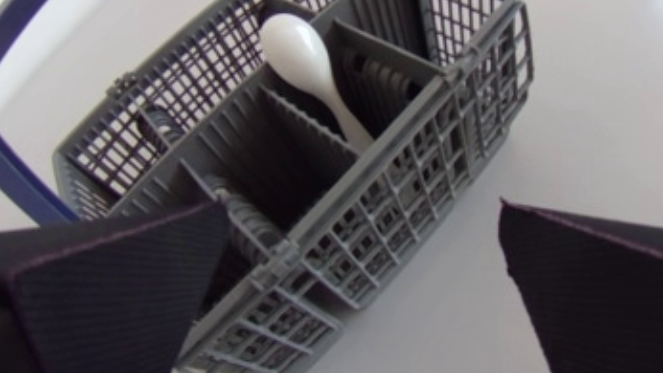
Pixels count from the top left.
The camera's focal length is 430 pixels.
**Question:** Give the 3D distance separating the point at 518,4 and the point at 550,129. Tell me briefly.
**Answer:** roughly 11.7 cm

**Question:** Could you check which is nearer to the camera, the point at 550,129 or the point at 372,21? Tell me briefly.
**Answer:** That's the point at 372,21.

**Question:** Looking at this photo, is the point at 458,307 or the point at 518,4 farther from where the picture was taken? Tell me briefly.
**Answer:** The point at 458,307 is further away.

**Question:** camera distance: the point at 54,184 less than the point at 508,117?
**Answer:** no

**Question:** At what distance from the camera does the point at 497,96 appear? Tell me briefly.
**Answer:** Depth: 20.2 cm.

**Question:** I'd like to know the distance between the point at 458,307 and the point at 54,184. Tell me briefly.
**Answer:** The distance is about 38.7 cm.

